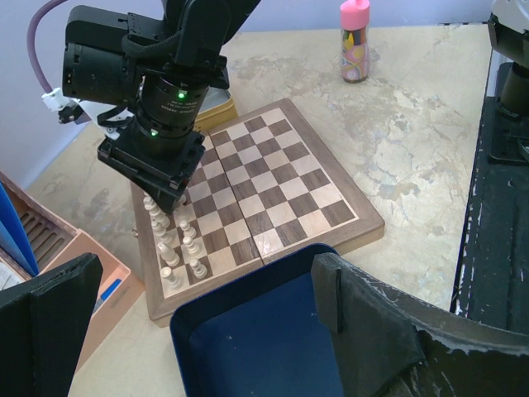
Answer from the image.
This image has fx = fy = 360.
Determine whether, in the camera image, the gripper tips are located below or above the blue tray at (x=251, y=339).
above
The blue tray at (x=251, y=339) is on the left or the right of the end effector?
right
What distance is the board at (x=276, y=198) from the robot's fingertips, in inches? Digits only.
12
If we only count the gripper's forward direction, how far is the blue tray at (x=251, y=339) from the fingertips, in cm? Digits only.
6
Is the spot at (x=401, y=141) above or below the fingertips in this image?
above
